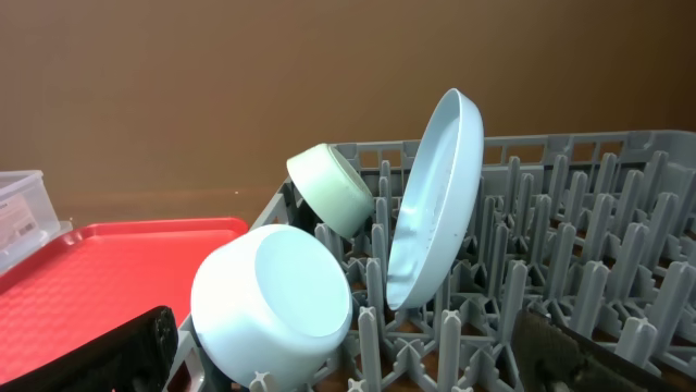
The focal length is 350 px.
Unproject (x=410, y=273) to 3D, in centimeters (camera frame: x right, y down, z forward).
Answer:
(6.4, 7.6, 34.2)

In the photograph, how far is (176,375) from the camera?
0.698 ft

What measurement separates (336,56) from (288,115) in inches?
4.94

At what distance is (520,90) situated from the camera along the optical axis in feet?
1.809

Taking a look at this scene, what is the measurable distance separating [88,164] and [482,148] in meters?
0.727

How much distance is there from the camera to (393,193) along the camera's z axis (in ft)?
1.700

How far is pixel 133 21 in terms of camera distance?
0.554 meters

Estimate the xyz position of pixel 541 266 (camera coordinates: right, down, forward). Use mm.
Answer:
(209, 76, 373)

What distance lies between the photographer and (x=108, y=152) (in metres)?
0.653

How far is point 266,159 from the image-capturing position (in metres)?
0.632

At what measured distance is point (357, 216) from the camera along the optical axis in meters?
0.387

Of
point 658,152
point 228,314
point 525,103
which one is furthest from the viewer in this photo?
point 525,103

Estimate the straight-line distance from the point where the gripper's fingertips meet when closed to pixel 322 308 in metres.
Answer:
0.157

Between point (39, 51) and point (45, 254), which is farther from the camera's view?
point (39, 51)

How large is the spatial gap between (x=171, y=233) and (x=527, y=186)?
1.625ft

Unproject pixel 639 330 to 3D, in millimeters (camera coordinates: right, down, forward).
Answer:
(169, 77, 199)

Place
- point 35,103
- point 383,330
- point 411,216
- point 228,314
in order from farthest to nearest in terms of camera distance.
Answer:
point 35,103 > point 411,216 > point 383,330 > point 228,314

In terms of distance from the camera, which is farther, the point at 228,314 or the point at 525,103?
the point at 525,103

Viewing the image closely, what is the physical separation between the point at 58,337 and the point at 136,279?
0.092 metres

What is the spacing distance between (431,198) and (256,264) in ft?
0.656

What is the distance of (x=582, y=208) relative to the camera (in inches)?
17.26

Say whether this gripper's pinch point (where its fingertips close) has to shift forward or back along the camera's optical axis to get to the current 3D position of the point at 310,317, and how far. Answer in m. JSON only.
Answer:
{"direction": "forward", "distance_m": 0.138}

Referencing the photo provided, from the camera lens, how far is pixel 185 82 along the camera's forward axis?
58.7cm

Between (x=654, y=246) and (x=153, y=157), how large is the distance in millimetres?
735

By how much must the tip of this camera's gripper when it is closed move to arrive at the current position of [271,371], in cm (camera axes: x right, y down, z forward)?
(-4.5, 7.5, 12.3)

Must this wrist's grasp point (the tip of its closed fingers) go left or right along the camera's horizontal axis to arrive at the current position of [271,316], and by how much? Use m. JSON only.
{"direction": "left", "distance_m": 0.044}
